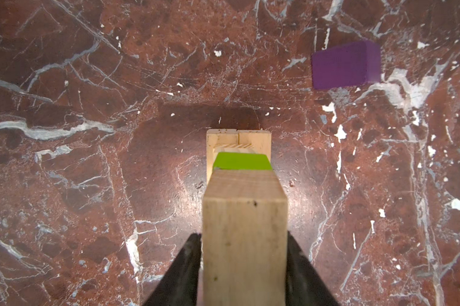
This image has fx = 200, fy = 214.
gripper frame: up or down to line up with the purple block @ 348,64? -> Move the gripper up.
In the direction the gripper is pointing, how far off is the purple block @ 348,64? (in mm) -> Estimated 94 millimetres.
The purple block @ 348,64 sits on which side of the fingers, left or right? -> Right, no doubt.
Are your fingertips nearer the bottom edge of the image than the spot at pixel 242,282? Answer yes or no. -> No.
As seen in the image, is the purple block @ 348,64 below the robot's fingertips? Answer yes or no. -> No.
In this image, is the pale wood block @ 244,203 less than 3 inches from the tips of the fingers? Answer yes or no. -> Yes
